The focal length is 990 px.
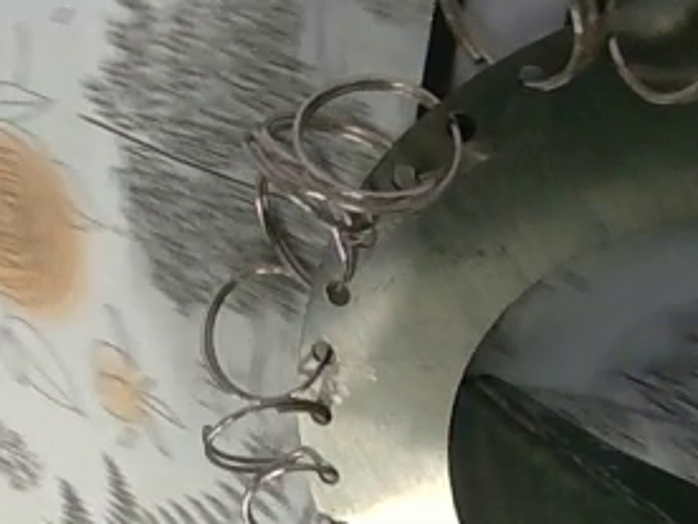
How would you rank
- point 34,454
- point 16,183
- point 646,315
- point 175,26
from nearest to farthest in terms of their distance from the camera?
point 646,315, point 175,26, point 16,183, point 34,454

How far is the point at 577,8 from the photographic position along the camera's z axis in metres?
0.12

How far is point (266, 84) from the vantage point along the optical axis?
6.09 inches

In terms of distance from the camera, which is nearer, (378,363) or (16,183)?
(378,363)

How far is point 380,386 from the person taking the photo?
0.512ft

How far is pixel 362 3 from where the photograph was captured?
0.467 feet

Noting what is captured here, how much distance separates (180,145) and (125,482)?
0.08 metres

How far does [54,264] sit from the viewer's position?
195mm

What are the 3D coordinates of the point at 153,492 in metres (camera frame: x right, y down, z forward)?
(-0.041, 0.048, 0.202)

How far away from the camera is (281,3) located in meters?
0.15

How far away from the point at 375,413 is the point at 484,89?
55 millimetres

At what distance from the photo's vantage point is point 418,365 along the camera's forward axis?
0.15m

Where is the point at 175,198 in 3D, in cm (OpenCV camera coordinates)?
(-3.1, -1.1, 17.2)

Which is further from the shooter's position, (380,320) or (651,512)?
(380,320)

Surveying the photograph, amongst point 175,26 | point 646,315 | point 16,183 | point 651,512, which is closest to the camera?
point 651,512

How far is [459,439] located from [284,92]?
0.193ft

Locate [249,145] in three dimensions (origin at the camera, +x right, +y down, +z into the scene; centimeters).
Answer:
(-1.6, -1.9, 16.1)

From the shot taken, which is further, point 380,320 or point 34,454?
point 34,454

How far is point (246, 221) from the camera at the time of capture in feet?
0.55

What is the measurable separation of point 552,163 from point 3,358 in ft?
0.45

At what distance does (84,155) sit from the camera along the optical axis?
0.18 meters

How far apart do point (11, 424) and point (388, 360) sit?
0.11m

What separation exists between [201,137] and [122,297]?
0.04m
